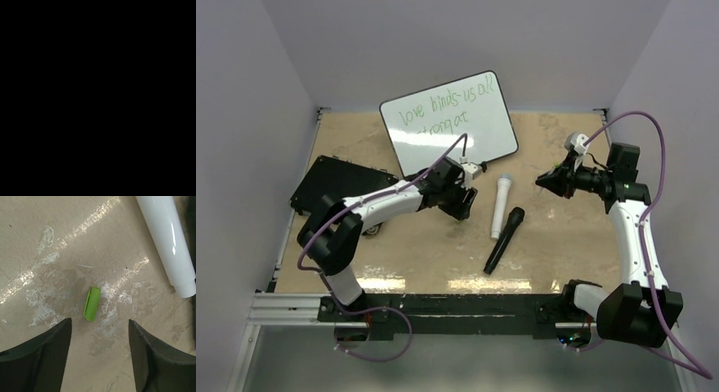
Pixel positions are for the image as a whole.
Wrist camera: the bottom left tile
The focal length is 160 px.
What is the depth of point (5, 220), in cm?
16.1
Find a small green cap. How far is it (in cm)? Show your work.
Pixel: (92, 303)
Edges: (87, 320), (95, 286)
Size in the image = √((95 - 87)² + (320 - 286)²) = 35 px
Real size ≈ 4.3 cm
Depth = focal length × real size / size in the image = 160 × 4.3 / 35 = 19.7 cm
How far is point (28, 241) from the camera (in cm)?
17.0
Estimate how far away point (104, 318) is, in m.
0.210
